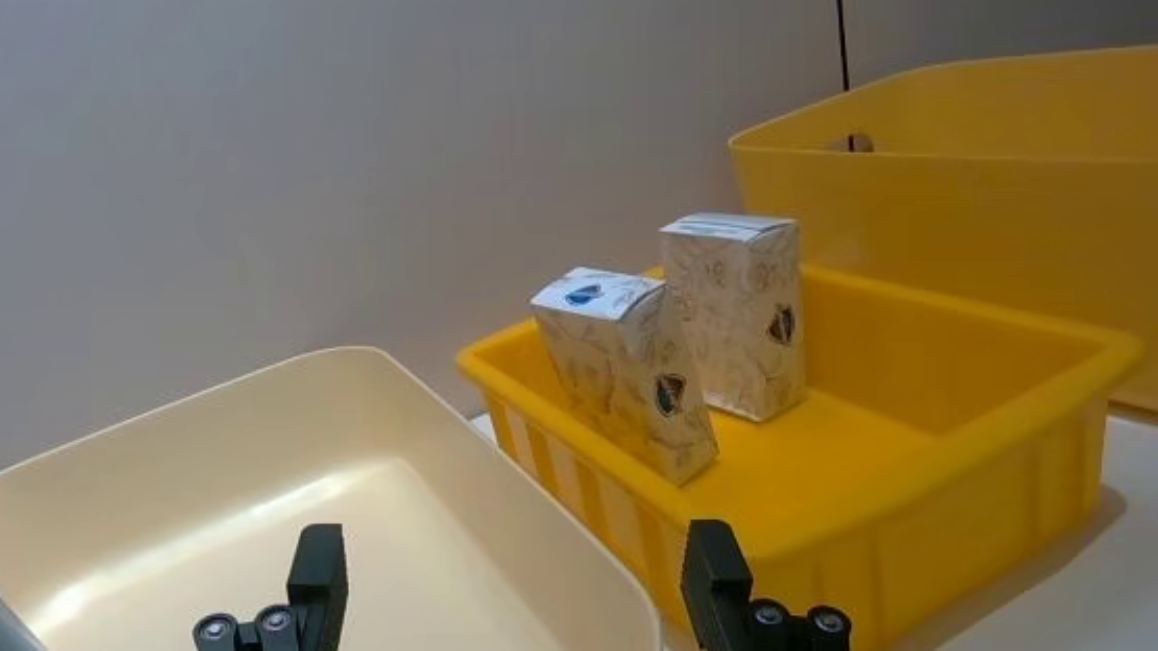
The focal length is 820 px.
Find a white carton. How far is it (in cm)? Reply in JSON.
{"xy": [622, 359], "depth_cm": 35.4}
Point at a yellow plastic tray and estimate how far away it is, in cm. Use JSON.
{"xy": [1006, 186], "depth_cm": 35.7}
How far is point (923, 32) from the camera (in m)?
0.581
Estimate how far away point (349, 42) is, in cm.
43.5
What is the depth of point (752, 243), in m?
0.385
